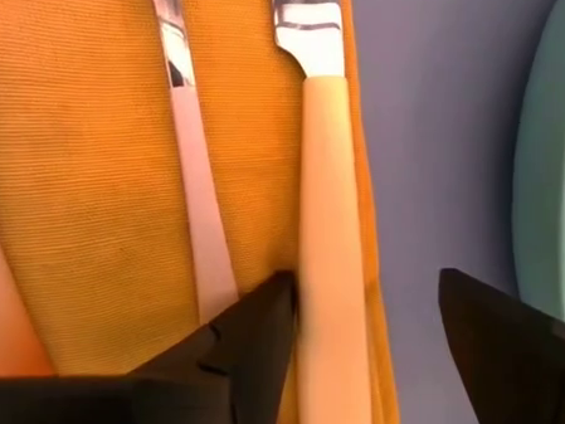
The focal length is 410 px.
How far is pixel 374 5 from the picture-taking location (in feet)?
0.365

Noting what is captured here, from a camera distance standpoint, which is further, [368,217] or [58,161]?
[368,217]

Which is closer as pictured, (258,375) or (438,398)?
(258,375)

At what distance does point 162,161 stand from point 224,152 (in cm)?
1.4

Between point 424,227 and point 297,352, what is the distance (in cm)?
5.8

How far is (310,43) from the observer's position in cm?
10.1

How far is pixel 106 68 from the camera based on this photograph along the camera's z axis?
0.290 ft

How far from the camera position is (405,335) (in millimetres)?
131

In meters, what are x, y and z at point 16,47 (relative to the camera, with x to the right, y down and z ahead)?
(-0.050, -0.032, 0.083)

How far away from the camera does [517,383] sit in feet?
0.217

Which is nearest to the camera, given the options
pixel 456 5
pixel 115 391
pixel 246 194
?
pixel 115 391

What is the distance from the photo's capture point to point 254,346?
72 mm

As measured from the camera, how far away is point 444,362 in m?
0.141

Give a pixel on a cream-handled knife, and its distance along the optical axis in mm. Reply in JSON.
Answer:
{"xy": [329, 271], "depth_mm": 99}

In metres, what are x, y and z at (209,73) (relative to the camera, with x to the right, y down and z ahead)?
(-0.017, -0.032, 0.097)

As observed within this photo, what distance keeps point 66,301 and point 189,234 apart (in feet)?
0.094

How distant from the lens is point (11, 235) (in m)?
0.086

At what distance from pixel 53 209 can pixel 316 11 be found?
7.5 centimetres
